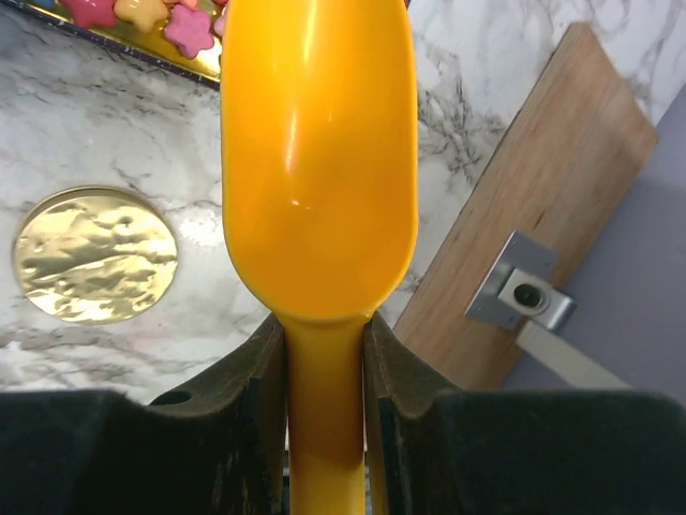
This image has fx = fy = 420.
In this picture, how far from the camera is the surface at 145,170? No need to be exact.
Approximately 9 inches.
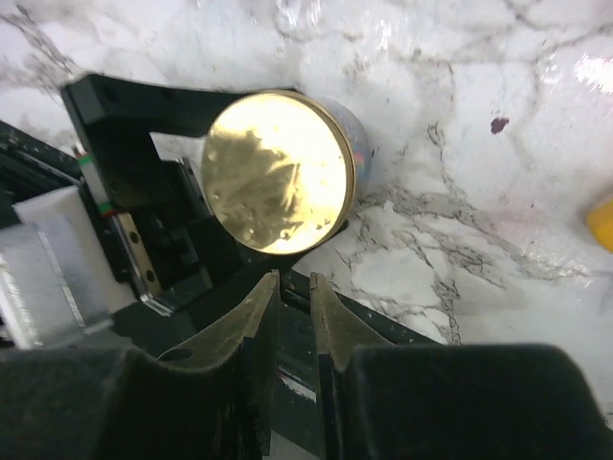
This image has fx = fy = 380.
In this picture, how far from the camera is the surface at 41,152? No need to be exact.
Approximately 14 inches.
